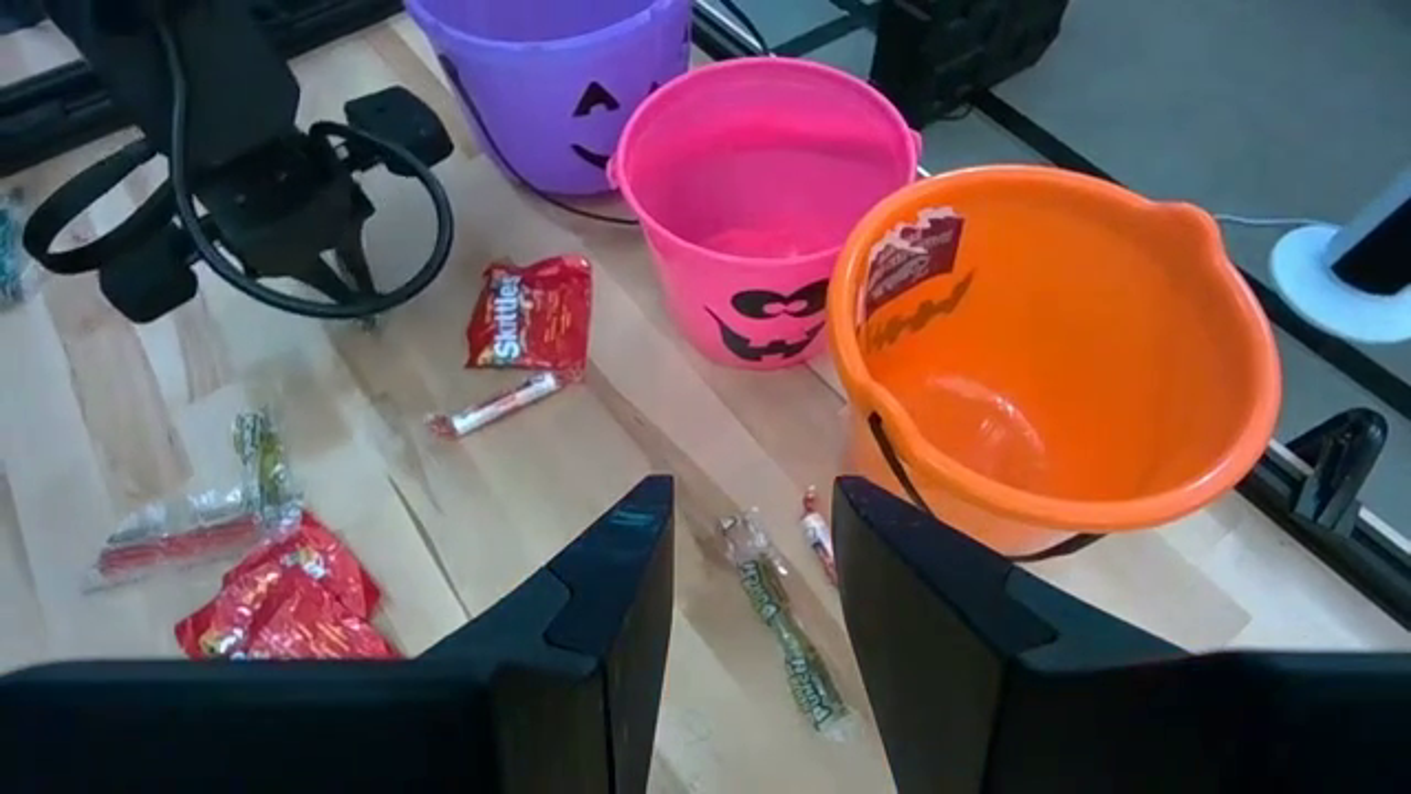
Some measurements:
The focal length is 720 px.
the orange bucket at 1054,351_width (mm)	165
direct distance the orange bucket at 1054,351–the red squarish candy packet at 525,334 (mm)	295
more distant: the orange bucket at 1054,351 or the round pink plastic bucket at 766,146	round pink plastic bucket
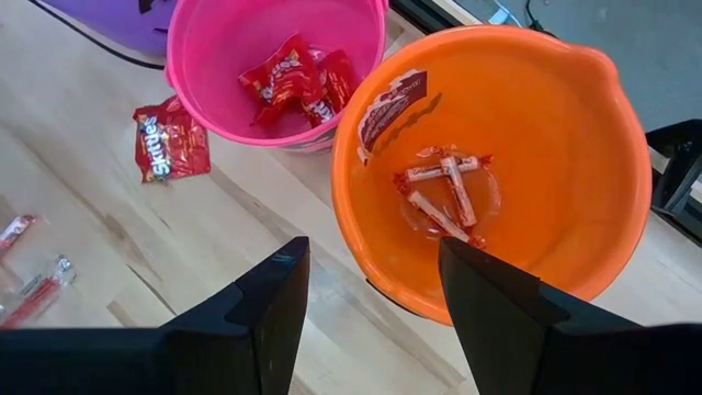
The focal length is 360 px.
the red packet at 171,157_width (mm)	70
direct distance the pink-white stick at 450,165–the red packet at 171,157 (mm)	261
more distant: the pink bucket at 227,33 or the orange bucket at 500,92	pink bucket
